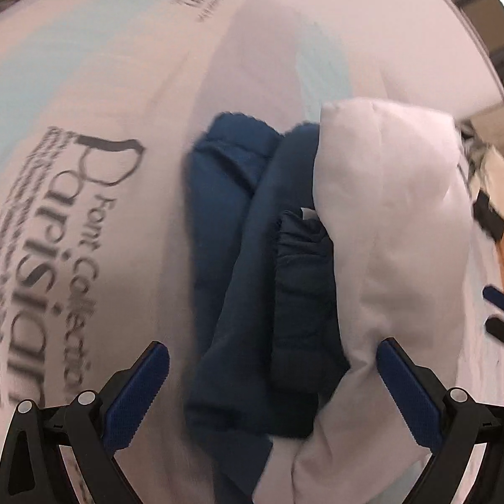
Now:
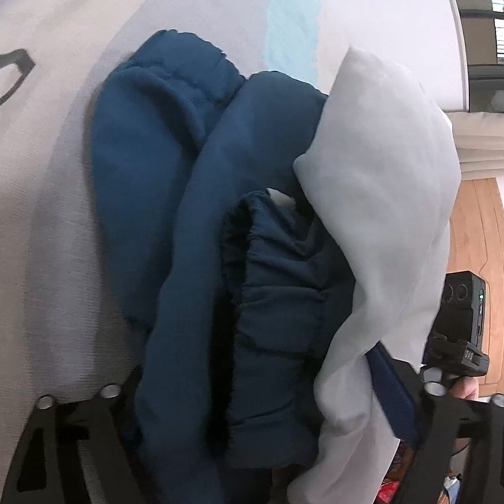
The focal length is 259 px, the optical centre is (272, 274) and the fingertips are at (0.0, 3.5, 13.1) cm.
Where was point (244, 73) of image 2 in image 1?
[283, 132]
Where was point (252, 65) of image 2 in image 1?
[294, 121]
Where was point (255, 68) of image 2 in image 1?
[294, 124]
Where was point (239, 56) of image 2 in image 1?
[283, 117]
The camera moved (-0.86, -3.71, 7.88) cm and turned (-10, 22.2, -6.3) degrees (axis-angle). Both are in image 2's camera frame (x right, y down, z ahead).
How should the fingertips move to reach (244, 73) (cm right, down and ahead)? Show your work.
Match in image 1: (283, 132)
Lens distortion: too large to triangulate
Estimated depth ≈ 18.5 cm
Right of the camera ≈ -2.6 cm
Down from the camera ≈ -18.7 cm
From the fingertips = (right, down, depth) - fingertips = (-2.6, -18.7, 18.5) - (0.0, 3.5, 13.1) = (-2.6, -22.2, 5.4) cm
Between the fingers? no
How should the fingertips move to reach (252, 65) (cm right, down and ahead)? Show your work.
Match in image 1: (294, 121)
Lens distortion: too large to triangulate
Estimated depth ≈ 19.7 cm
Right of the camera ≈ -2.1 cm
Down from the camera ≈ -21.1 cm
From the fingertips = (right, down, depth) - fingertips = (-2.1, -21.1, 19.7) - (0.0, 3.5, 13.1) = (-2.1, -24.6, 6.6) cm
Between the fingers? no
